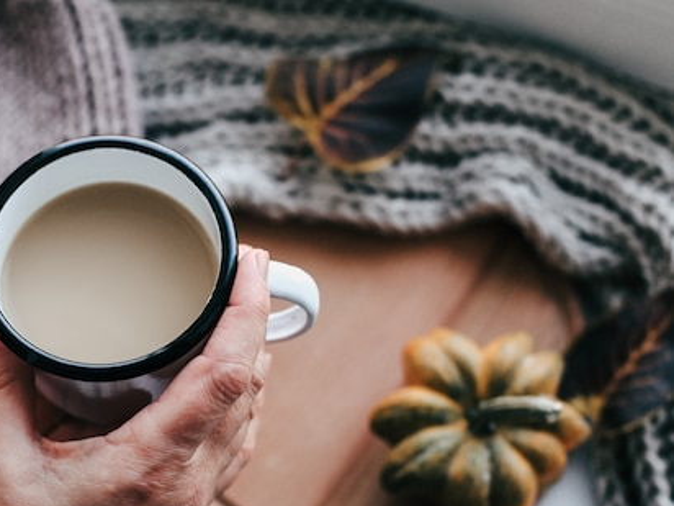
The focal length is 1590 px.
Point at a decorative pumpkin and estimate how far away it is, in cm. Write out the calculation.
Position in the image: (476, 428)
Edge pixels: (413, 339), (534, 505)
Size in pixels = sqrt((534 - 413)**2 + (505 - 339)**2) = 205 px
Actual size ~ 8.4 cm
Distance from the camera = focal length * actual size / size in pixels = 1590 * 8.4 / 205 = 65.2 cm
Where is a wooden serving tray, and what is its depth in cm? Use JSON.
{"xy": [359, 370], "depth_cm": 68.4}
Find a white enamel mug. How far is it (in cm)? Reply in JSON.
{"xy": [170, 356], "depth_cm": 50.2}
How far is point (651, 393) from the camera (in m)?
0.664
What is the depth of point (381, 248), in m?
0.700
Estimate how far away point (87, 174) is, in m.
0.539
